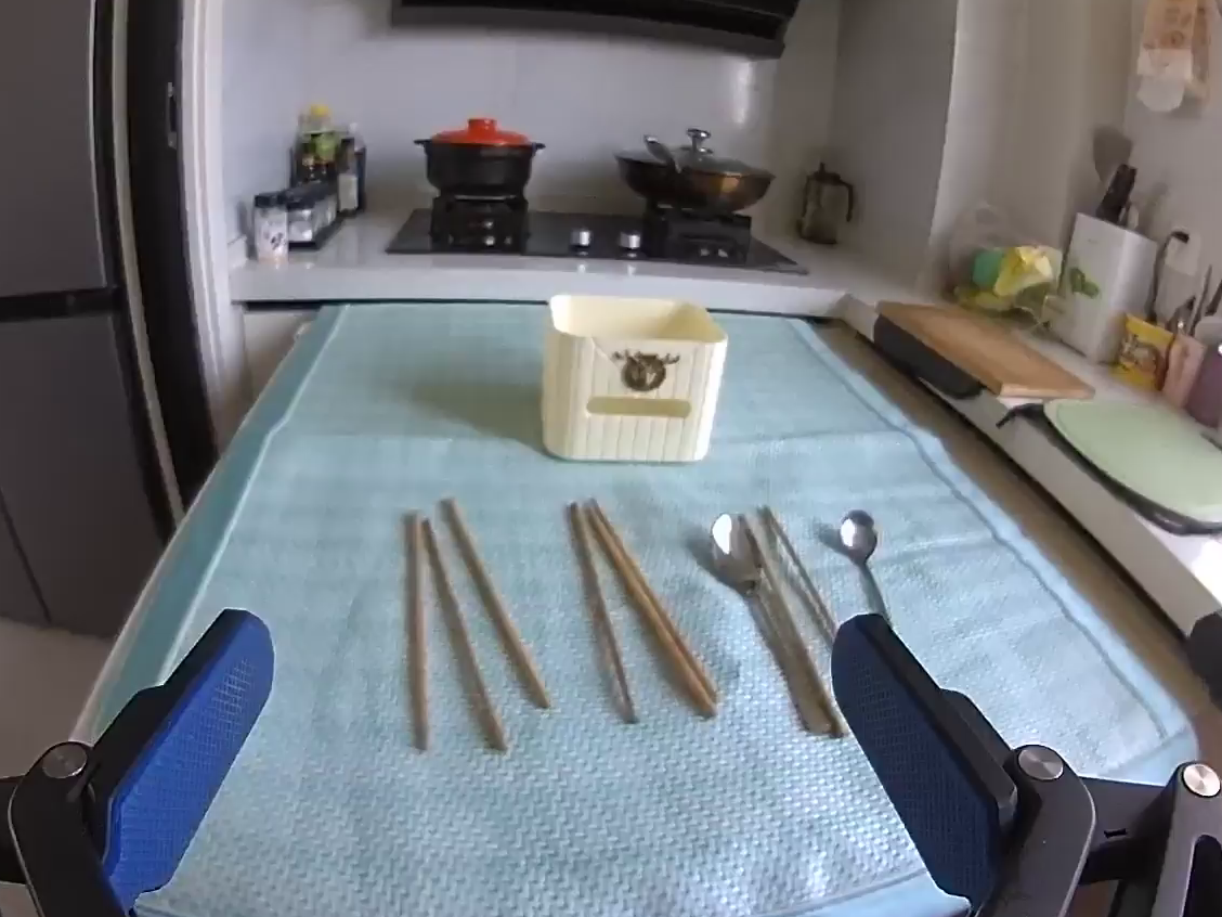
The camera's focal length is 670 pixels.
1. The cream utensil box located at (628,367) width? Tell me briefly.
Close to 16.2 cm.
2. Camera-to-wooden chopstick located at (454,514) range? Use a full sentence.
The camera is 54.3 cm from the wooden chopstick located at (454,514).
